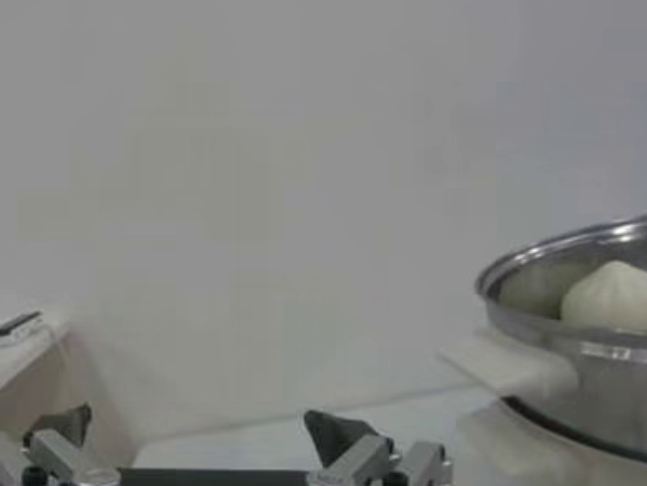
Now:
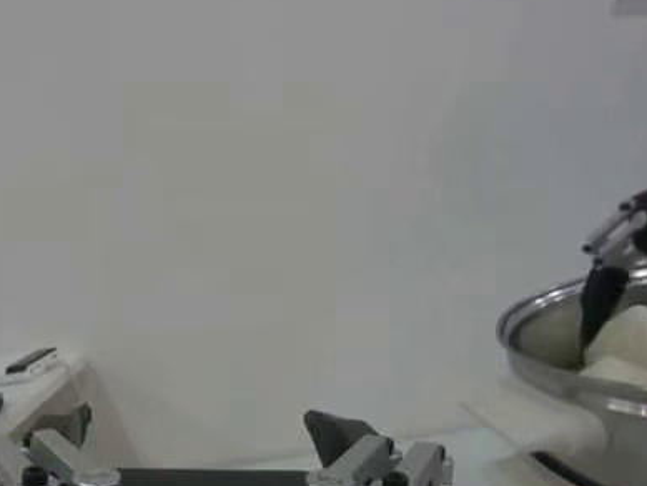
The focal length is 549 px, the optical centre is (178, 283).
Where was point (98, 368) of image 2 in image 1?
[82, 332]
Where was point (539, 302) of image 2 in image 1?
[519, 258]
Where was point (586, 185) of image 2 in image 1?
[569, 147]
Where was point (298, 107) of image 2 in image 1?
[284, 67]
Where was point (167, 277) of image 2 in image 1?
[151, 240]
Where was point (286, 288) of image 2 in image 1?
[271, 251]
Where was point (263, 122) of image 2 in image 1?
[249, 82]
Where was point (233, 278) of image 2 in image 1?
[218, 241]
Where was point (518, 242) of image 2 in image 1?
[501, 204]
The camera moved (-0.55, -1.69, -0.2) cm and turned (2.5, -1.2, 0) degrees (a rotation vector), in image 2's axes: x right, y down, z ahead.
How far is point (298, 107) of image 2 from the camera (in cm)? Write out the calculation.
In image 1: (284, 67)
Lens distortion: small
Corrected for the turn = (284, 67) rotated by (-2.5, 1.2, 0) degrees = (294, 93)
Disparity in y = 93 − 107 = -14 px
Pixels from centre = 93 − 283 = -190 px
Depth = (focal length × move down − pixels from centre × move ahead) / disparity = (549 × (-1.69) − (-190) × (-0.2)) / (-14) = (-927.81 − 38) / (-14) = -965.81 / (-14) = 69.0 cm
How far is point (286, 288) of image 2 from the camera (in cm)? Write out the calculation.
In image 1: (271, 251)
Lens distortion: small
Corrected for the turn = (271, 251) rotated by (-2.5, 1.2, 0) degrees = (283, 275)
Disparity in y = 275 − 288 = -13 px
Pixels from centre = 275 − 283 = -8 px
Depth = (focal length × move down − pixels from centre × move ahead) / disparity = (549 × (-1.69) − (-8) × (-0.2)) / (-13) = (-927.81 − 1.6) / (-13) = -929.41 / (-13) = 71.5 cm
